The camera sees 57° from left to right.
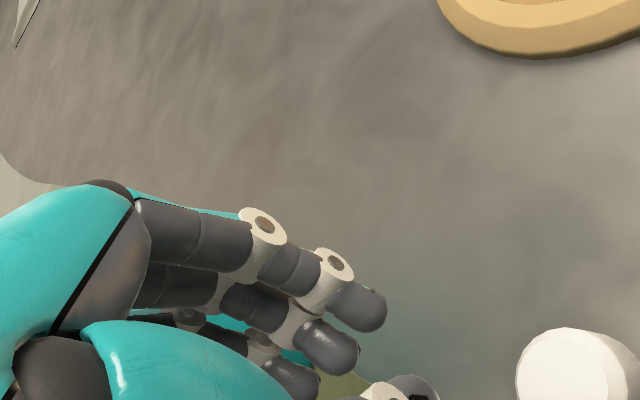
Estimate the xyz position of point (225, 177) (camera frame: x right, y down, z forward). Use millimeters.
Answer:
(-54, -13, 336)

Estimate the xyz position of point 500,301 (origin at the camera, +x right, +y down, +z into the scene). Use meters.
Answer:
(0.058, 0.032, 0.188)

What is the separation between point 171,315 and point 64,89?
0.595 metres

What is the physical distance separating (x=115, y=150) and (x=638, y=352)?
0.416 m

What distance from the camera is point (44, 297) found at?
60 mm

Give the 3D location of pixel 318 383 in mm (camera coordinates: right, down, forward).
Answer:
(0, 39, 124)

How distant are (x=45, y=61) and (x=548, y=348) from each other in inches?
29.08

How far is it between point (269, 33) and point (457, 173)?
171 millimetres

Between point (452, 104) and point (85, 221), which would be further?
point (452, 104)

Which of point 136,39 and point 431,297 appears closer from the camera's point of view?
point 431,297

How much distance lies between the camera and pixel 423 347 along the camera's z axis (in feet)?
0.676

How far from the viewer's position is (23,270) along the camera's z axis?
62mm

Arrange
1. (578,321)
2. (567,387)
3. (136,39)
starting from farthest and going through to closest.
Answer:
(136,39) → (578,321) → (567,387)

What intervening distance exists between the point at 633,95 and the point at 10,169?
732 mm

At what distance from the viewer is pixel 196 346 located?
0.206ft

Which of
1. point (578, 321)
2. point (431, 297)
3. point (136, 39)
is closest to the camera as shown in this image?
point (578, 321)

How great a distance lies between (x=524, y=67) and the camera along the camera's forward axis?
203mm

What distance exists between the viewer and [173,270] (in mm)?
106

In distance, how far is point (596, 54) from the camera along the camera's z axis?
0.604ft

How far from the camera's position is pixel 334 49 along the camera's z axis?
288mm

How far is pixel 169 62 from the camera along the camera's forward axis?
0.438 metres

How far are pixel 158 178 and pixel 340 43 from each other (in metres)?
0.180

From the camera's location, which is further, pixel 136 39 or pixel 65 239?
pixel 136 39
